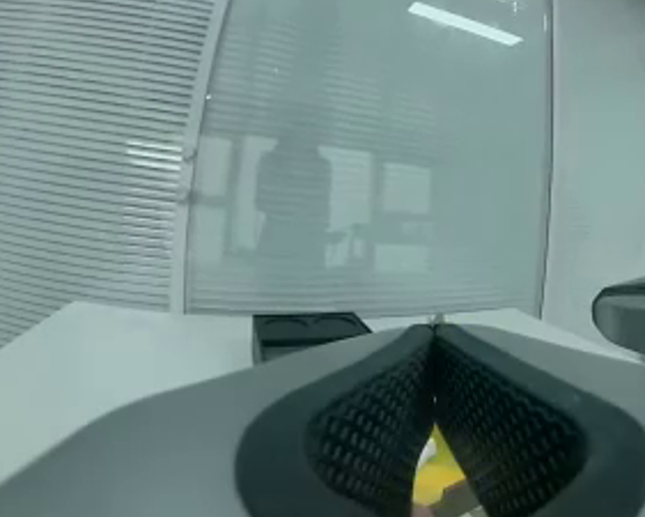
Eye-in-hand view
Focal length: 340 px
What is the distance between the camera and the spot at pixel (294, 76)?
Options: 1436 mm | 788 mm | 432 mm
788 mm
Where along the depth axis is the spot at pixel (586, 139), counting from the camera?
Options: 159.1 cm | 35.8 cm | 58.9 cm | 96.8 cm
96.8 cm
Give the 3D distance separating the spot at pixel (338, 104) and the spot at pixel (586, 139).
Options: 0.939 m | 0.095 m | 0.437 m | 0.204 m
0.939 m
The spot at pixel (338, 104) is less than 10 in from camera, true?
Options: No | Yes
No
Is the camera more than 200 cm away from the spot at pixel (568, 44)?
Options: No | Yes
No
